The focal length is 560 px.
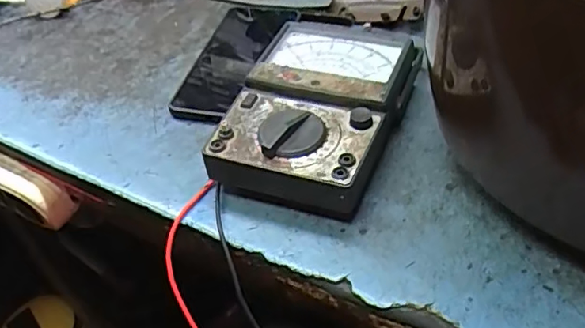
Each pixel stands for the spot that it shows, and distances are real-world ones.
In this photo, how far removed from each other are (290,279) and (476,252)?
0.12 m

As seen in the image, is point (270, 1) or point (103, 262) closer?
point (270, 1)

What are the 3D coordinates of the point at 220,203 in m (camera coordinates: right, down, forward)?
(-0.052, 0.029, 0.407)

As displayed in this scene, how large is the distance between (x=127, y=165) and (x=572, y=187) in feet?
1.05

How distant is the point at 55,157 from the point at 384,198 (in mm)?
277

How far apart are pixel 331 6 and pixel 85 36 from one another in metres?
0.26

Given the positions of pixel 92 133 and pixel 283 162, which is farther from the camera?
pixel 92 133

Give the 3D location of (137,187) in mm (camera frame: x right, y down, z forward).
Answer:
(-120, 18, 433)

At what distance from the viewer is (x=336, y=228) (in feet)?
1.24

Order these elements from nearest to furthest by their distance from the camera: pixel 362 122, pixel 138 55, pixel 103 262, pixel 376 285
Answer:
pixel 376 285 < pixel 362 122 < pixel 138 55 < pixel 103 262

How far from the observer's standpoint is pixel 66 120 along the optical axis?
0.50 meters

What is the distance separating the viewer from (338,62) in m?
0.45

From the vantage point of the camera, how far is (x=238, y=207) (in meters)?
0.40

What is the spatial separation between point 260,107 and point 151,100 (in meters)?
0.14

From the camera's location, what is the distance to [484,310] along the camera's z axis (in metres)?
0.32

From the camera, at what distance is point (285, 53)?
18.10 inches

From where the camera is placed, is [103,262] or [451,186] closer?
[451,186]

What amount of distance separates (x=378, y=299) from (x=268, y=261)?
78mm

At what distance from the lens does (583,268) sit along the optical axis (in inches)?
13.24

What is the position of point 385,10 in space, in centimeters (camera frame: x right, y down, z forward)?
(8.9, -14.8, 53.6)

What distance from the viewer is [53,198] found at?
49.1cm

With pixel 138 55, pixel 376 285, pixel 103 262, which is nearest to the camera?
pixel 376 285

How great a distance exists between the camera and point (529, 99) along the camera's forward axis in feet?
1.07
